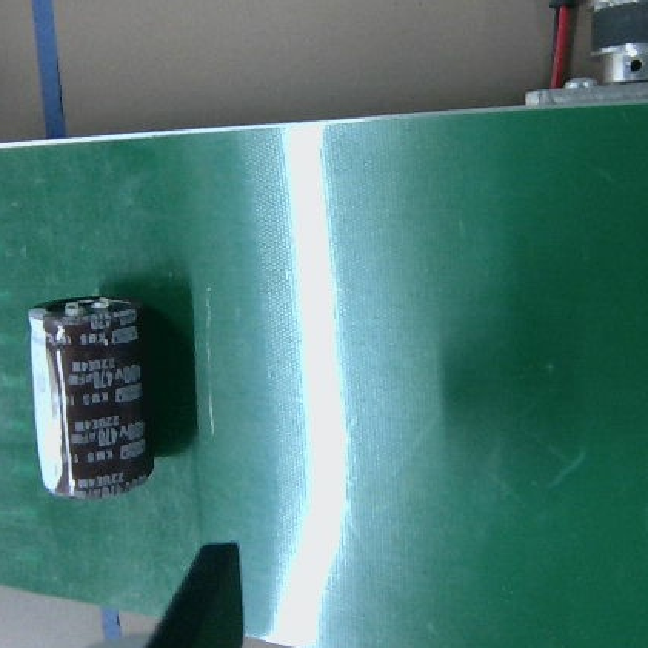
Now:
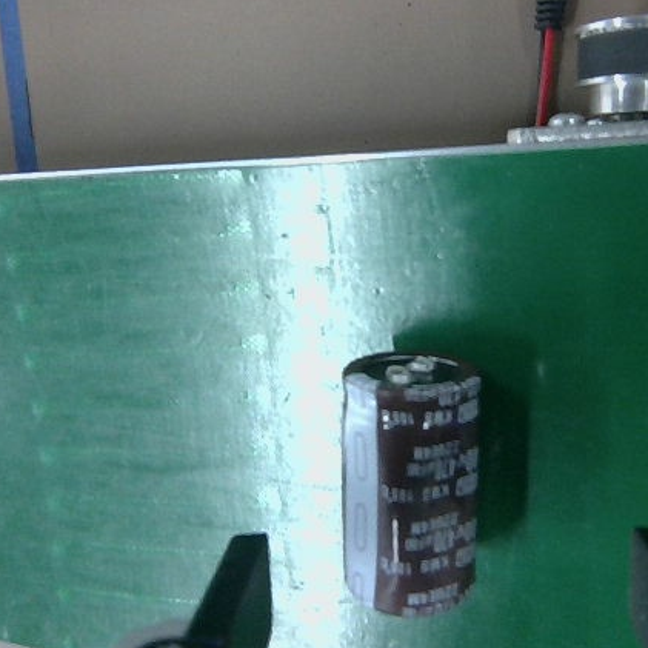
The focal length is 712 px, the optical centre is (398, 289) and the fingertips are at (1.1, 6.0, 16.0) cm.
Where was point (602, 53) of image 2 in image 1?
[615, 22]
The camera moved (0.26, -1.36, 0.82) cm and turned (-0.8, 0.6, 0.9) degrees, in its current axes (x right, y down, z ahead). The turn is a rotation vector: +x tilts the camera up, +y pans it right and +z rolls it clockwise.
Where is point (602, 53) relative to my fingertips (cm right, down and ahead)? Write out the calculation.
In image 1: (615, 22)
Lens distortion: small
Without the rotation = (615, 22) rotated by (0.8, -0.6, -0.9) degrees = (604, 8)
Disparity in y = 8 - 53 = -45 px
Pixels from centre = 8 - 289 = -281 px
Depth = (focal length * move down - pixels from centre * move ahead) / disparity = (712 * (-1.36) - (-281) * 0.82) / (-45) = (-968.32 - (-230.42)) / (-45) = -737.9 / (-45) = 16.4 cm
Right of the camera = (x - centre x) * depth / focal length = (602 - 398) * 16.4 / 712 = 4.7 cm
Down from the camera = (y - centre y) * depth / focal length = (53 - 289) * 16.4 / 712 = -5.4 cm
Offset = (right, down, depth) - fingertips = (4.7, -5.4, 16.4) - (1.1, 6.0, 16.0) = (3.6, -11.4, 0.4) cm
Between the fingers? no
